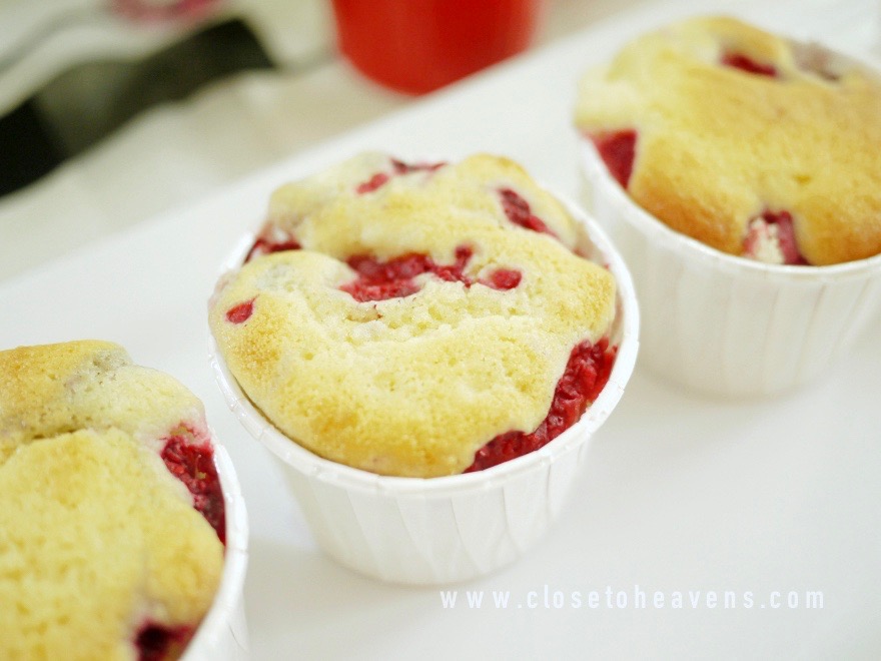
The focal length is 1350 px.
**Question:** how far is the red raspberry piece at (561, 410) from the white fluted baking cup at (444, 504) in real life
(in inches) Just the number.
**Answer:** 0.9

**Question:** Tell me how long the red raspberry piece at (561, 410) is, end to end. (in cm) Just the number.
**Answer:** 2.8

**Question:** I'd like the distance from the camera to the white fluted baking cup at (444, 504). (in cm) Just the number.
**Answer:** 18.5

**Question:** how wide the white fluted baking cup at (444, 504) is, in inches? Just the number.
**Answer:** 2.3

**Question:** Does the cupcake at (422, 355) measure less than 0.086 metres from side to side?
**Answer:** Yes.

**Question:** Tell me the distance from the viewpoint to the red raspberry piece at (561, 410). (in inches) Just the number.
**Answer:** 7.5

